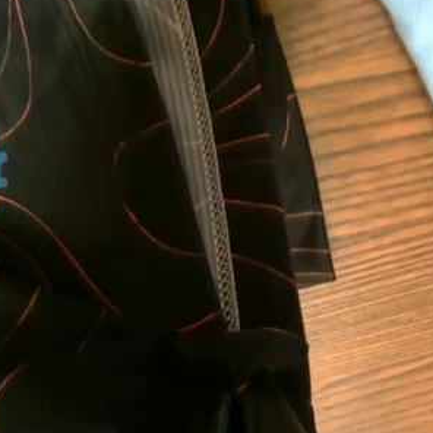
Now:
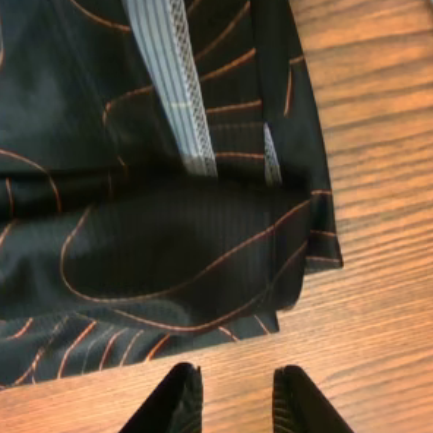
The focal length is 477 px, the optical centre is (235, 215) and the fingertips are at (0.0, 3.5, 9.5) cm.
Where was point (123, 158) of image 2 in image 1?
[130, 205]
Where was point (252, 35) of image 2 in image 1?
[257, 74]
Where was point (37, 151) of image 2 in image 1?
[42, 201]
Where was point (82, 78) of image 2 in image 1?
[99, 122]
